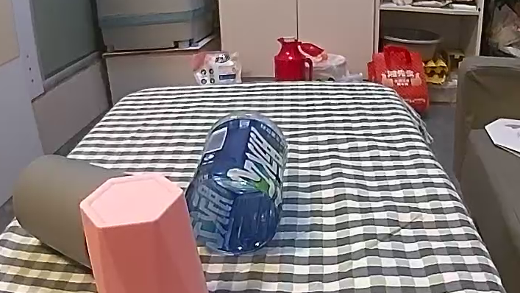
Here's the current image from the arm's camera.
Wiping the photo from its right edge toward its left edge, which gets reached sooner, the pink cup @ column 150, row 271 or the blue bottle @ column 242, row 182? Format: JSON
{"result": "the blue bottle"}
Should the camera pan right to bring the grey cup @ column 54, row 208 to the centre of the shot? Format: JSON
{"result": "no"}
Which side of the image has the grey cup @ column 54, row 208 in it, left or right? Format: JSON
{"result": "left"}
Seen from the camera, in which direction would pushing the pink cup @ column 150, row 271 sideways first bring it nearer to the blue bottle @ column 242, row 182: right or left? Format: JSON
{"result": "right"}
